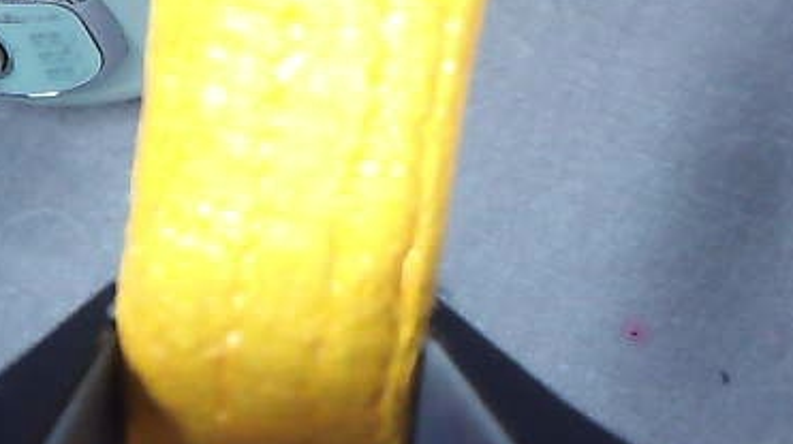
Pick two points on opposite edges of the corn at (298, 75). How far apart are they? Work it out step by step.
True size ~ 3.4 cm
Opposite edges: (148, 59), (467, 93)
Apparent size = sqrt((467 - 148)**2 + (93 - 59)**2) = 321 px
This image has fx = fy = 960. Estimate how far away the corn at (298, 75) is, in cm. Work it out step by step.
Depth = focal length * true size / apparent size = 960 * 3.4 / 321 = 10.2 cm
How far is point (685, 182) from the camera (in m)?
0.425
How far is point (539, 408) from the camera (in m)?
0.098
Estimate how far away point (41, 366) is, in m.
0.102
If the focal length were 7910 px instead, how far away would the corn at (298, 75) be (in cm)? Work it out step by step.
Depth = focal length * true size / apparent size = 7910 * 3.4 / 321 = 83.8 cm
